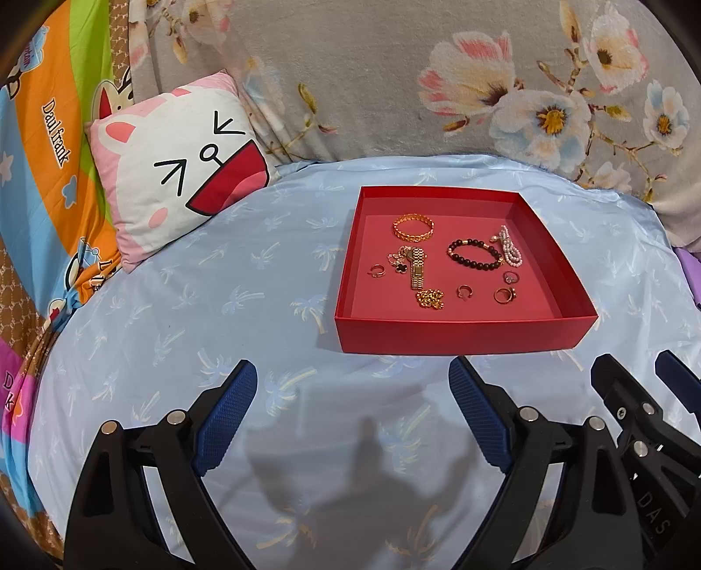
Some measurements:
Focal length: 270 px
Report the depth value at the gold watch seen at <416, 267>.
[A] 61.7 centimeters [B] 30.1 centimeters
B
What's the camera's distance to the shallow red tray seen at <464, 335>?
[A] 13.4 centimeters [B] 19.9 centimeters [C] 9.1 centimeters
B
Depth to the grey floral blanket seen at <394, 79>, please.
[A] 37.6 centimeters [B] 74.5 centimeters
A
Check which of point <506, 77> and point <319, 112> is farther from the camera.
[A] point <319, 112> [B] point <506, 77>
A
